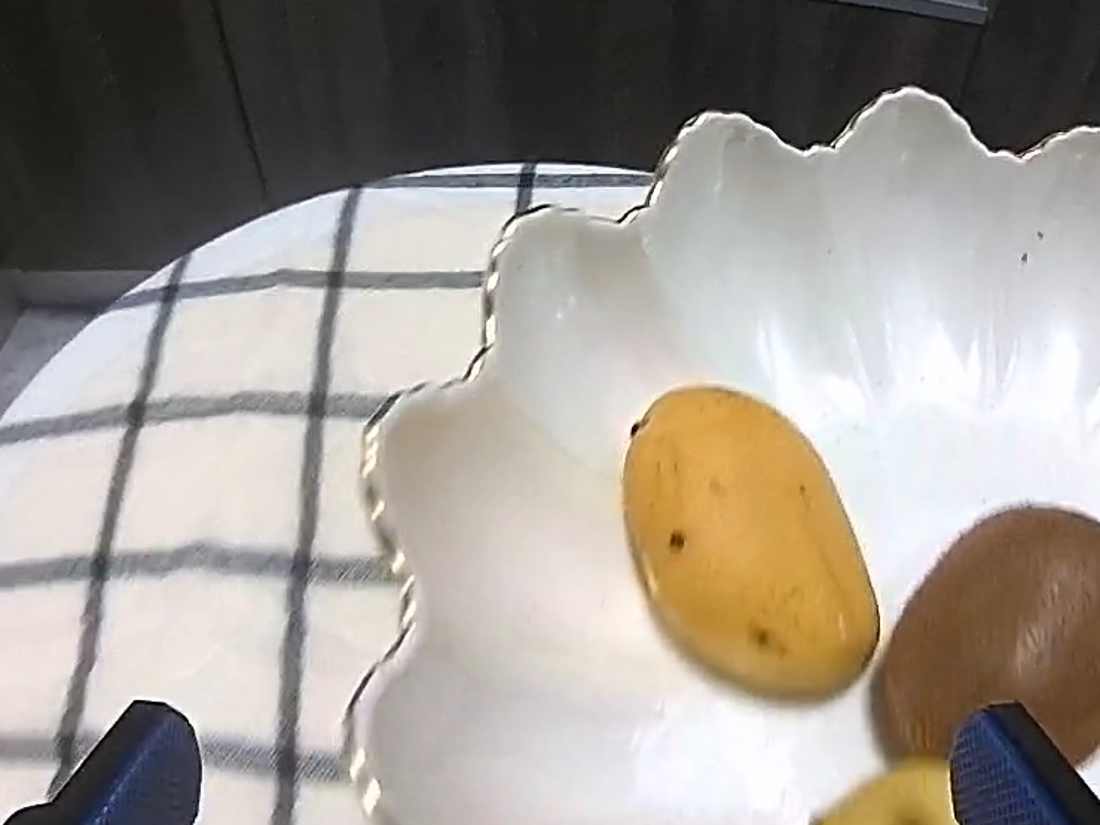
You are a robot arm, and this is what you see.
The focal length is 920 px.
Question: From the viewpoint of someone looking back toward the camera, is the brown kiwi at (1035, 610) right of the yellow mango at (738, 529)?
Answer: No

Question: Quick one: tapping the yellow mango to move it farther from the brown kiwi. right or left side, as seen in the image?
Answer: Right

